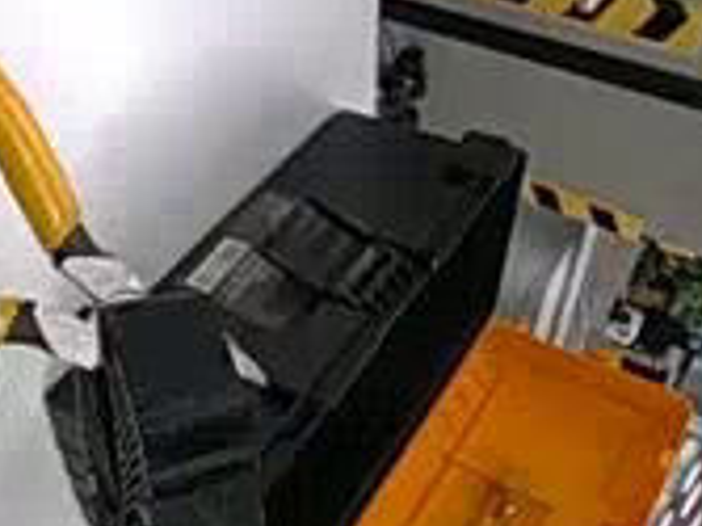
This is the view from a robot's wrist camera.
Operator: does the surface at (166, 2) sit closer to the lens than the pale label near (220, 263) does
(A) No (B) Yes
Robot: (B)
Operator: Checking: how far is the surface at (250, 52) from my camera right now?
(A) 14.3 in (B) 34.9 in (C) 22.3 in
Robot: (C)
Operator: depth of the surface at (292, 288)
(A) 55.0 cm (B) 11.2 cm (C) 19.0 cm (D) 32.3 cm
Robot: (A)
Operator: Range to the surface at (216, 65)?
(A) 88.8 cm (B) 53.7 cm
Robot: (B)
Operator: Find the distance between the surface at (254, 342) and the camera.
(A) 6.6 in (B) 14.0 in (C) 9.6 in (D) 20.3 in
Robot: (D)
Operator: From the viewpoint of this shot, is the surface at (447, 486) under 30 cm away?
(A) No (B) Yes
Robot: (A)
